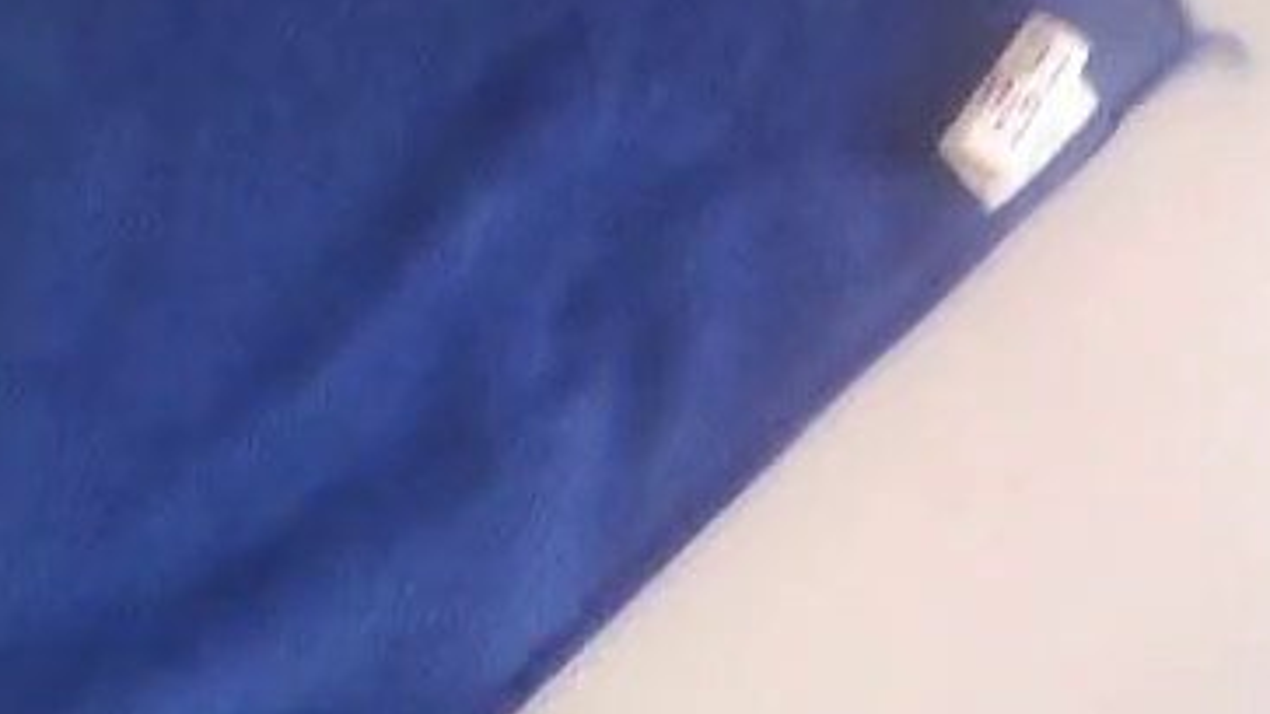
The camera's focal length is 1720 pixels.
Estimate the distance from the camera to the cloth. 27 centimeters
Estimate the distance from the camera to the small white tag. 29 centimeters
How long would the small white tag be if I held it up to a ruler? 3 centimeters
